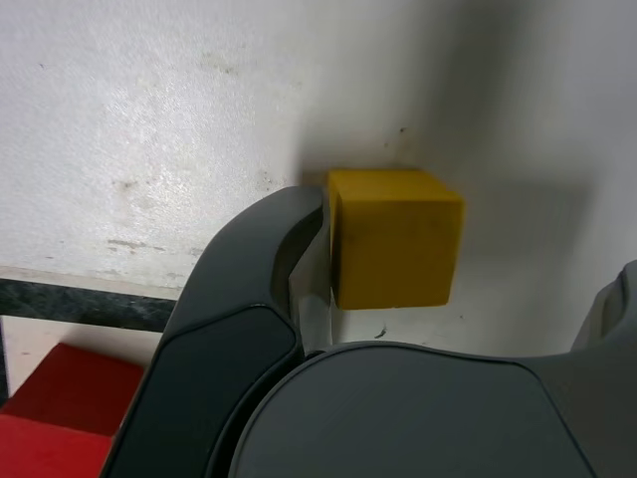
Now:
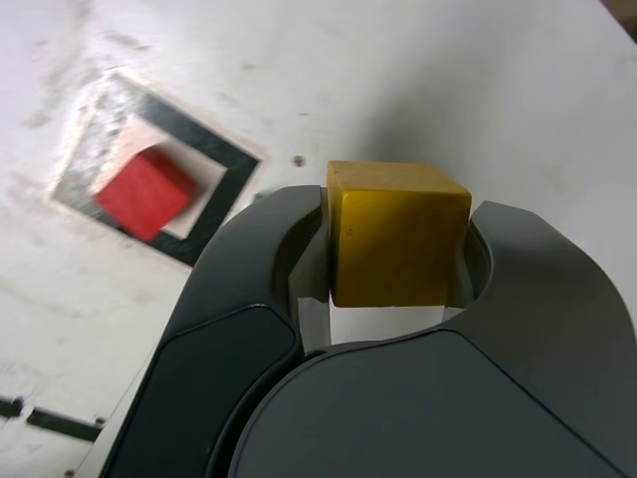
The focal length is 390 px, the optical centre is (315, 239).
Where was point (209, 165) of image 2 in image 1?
[143, 341]
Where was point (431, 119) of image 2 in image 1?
[463, 138]
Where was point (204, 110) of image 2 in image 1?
[94, 276]
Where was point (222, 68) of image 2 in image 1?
[86, 209]
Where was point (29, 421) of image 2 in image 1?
out of view
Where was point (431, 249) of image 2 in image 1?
moved
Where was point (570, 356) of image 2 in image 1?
on the gripper
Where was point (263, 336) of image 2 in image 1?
on the gripper
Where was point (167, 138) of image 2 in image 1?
[68, 331]
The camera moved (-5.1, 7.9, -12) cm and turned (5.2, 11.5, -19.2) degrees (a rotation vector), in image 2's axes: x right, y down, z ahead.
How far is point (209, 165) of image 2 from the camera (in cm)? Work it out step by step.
Same point in image 1: (143, 341)
Lens distortion: small
Corrected for the turn = (143, 341) rotated by (-5.2, -11.5, 19.2) degrees = (-1, 308)
Shift in x = -1 − 209 = -210 px
Pixels from centre = -1 − 315 = -316 px
Depth = (focal length × move right − pixels from centre × move ahead) ÷ shift = (390 × (-5.1) − (-316) × (-12)) ÷ (-210) = (-1989 − 3792) ÷ (-210) = -5781 ÷ (-210) = 27.5 cm
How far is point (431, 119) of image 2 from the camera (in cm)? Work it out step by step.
Same point in image 1: (463, 138)
Lens distortion: small
Corrected for the turn = (463, 138) rotated by (-5.2, -11.5, 19.2) degrees = (396, 217)
Shift in y = 217 − 119 = 98 px
Pixels from centre = 217 − 239 = -22 px
Depth = (focal length × move down − pixels from centre × move ahead) ÷ shift = (390 × 7.9 − (-22) × (-12)) ÷ 98 = (3081 − 264) ÷ 98 = 2817 ÷ 98 = 28.7 cm
